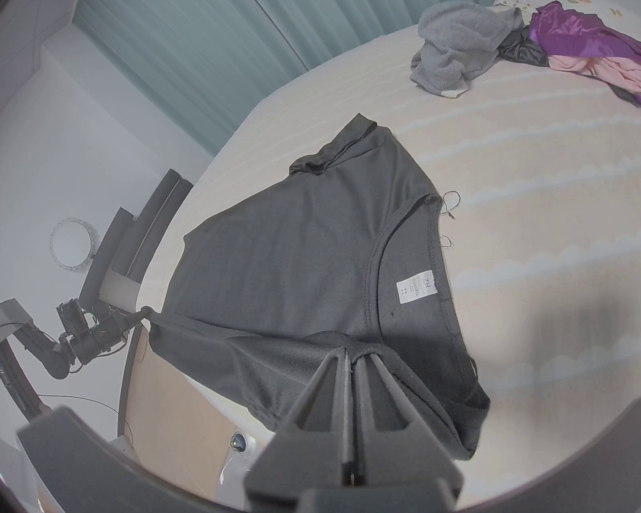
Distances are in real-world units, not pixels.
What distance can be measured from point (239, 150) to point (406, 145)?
0.68 metres

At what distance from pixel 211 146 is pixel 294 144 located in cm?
233.7

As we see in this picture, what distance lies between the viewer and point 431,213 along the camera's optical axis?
0.18m

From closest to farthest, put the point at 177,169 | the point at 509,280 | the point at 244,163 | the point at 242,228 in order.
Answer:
the point at 509,280, the point at 242,228, the point at 244,163, the point at 177,169

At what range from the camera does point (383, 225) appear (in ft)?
0.66

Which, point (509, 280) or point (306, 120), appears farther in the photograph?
point (306, 120)

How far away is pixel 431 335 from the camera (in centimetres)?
13.6

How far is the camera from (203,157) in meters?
2.19

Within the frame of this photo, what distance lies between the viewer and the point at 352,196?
0.25 meters

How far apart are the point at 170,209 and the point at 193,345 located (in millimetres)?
2230

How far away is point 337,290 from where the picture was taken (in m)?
0.20

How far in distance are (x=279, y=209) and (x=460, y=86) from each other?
353mm

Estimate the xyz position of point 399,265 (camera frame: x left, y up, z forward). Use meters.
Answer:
(-0.069, -0.009, 0.175)

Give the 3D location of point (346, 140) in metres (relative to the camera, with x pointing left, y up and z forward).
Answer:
(-0.038, 0.184, 0.301)

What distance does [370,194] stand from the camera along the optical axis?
0.23 m

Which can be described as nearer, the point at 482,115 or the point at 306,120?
the point at 482,115

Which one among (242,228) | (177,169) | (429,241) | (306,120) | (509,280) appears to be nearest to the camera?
(509,280)

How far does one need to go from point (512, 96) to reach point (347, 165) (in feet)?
0.88

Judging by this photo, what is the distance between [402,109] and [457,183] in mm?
197

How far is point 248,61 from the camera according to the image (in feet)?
3.79

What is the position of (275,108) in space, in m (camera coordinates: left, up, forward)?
(0.213, 0.634, 0.775)

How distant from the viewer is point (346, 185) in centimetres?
26.1
